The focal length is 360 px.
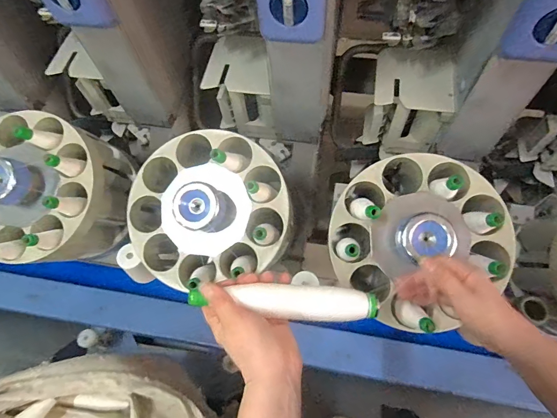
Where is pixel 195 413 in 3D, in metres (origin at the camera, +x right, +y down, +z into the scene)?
(-0.140, 0.343, 0.597)

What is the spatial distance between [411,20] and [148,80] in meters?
0.472

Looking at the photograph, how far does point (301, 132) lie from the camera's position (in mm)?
724

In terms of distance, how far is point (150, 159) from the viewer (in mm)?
568

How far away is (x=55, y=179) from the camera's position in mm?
597

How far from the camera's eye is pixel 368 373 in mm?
935

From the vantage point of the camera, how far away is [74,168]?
58.7 cm

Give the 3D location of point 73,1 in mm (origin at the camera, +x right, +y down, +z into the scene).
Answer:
(-289, -292, 502)

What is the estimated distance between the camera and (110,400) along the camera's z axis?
0.645 m

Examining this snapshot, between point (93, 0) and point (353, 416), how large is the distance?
4.071ft

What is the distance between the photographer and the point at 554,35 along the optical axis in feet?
1.421

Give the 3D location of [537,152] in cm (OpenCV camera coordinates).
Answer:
(54.9, -11.9, 75.4)

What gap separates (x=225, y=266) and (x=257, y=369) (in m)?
0.241

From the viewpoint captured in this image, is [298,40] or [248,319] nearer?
[248,319]

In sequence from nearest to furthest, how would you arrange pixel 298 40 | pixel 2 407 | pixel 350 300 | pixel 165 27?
1. pixel 350 300
2. pixel 298 40
3. pixel 2 407
4. pixel 165 27

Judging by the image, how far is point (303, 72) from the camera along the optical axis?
58.6cm

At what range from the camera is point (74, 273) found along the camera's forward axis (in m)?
1.122

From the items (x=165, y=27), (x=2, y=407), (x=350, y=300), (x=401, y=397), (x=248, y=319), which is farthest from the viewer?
(x=401, y=397)

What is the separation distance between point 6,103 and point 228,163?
63.9 centimetres

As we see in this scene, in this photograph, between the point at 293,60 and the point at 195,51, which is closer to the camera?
the point at 293,60

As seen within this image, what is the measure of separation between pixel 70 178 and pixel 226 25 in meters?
0.371

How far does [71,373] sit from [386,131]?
753 mm

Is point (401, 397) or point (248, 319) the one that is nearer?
point (248, 319)
